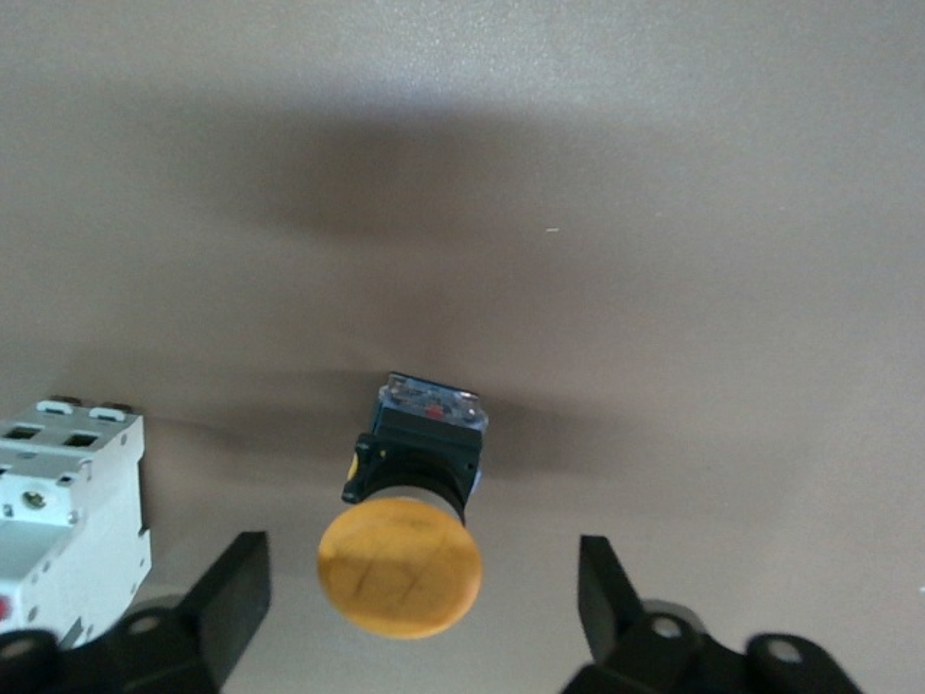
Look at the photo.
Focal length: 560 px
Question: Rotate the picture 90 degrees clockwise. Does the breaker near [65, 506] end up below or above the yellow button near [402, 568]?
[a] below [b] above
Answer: b

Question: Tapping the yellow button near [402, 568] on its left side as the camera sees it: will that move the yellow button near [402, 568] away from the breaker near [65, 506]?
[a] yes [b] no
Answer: a

